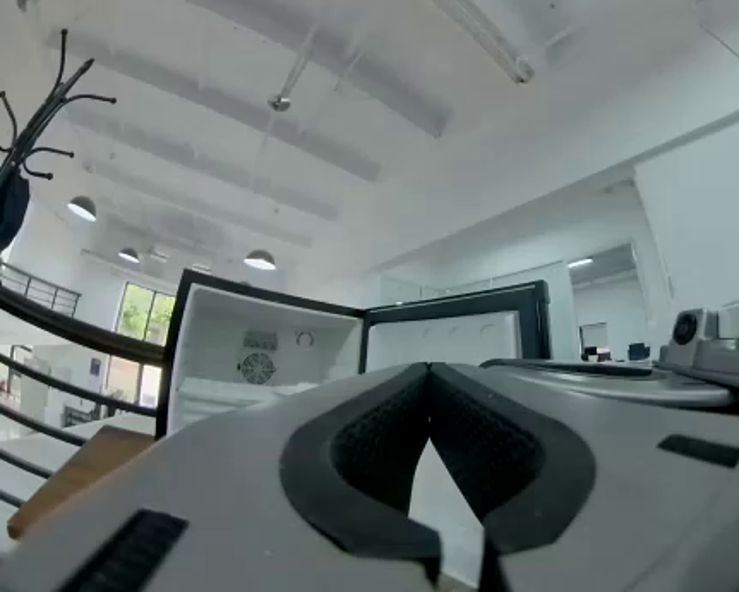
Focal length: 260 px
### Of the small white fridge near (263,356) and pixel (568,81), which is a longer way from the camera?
Pixel (568,81)

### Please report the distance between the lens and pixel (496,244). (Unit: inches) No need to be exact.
143 in

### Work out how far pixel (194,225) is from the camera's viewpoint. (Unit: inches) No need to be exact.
221 in

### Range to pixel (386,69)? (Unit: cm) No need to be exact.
231 cm

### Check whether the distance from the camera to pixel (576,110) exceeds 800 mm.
Yes

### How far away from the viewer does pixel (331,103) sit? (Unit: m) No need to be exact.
2.88 m

